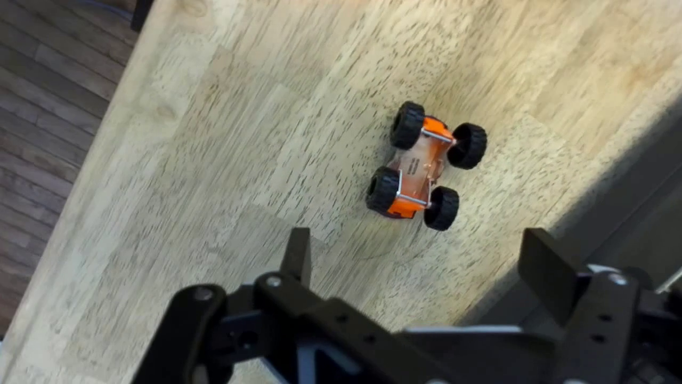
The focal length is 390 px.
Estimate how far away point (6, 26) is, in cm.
105.0
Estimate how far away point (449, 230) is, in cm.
29.0
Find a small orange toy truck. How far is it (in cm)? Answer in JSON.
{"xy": [403, 193], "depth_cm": 25.7}
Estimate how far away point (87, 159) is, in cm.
26.5
